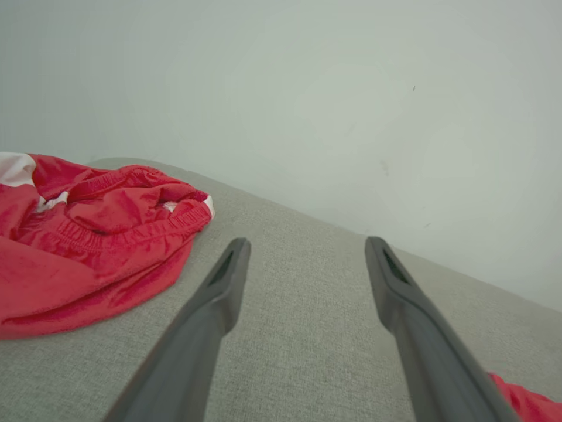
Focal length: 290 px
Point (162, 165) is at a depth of 19.1in.
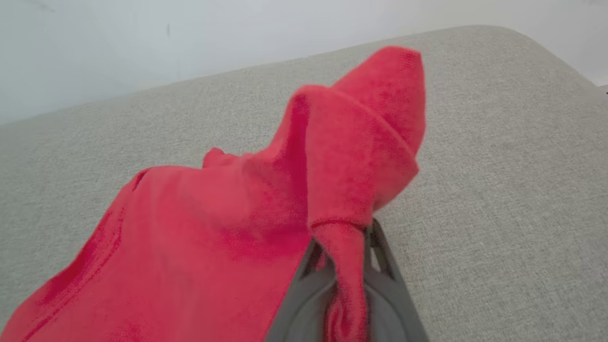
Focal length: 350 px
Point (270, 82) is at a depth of 14.7in.
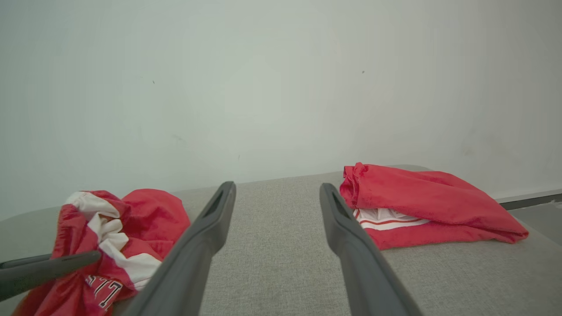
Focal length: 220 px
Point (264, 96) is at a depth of 23.4in.
